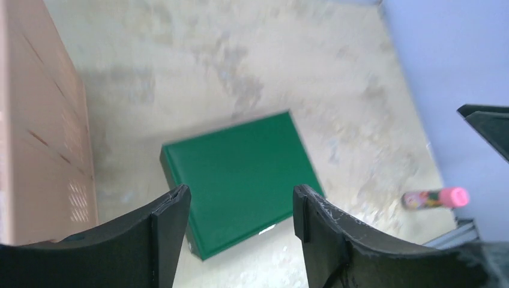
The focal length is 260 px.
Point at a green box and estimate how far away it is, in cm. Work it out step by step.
Location: (240, 165)
Opposite edges: (225, 129), (260, 231)
Size in pixels = √((260 − 225)² + (231 − 129)²) = 108 px
Physical size ≈ 16.5 cm
Distance = focal length × physical size / size in pixels = 260 × 16.5 / 108 = 39.7 cm
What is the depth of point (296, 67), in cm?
62.1
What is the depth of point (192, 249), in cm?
38.9
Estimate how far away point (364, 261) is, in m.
0.061
